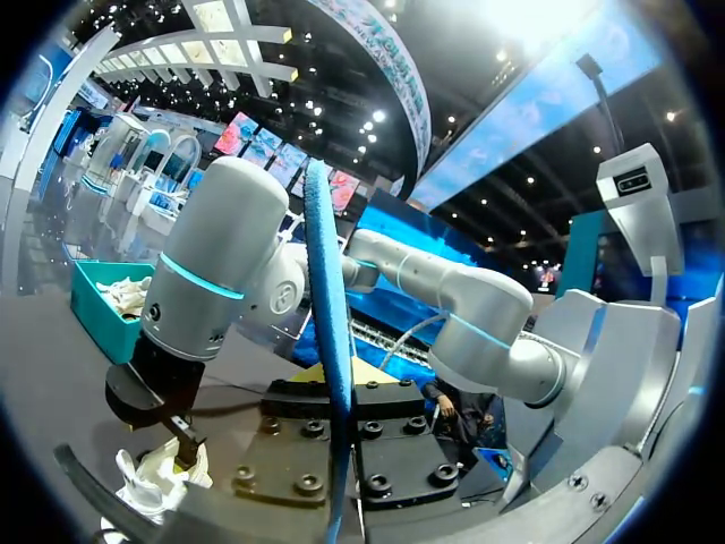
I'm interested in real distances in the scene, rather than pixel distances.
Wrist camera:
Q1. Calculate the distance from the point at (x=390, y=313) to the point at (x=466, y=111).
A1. about 3.66 metres

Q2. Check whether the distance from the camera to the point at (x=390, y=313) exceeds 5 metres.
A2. no

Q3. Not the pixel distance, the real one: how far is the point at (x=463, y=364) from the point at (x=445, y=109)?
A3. about 4.55 metres

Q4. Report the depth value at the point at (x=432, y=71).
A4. about 2.70 metres

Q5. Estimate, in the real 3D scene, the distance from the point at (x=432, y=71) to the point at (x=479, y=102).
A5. about 0.93 metres

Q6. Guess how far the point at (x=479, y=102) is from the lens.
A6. about 2.82 metres

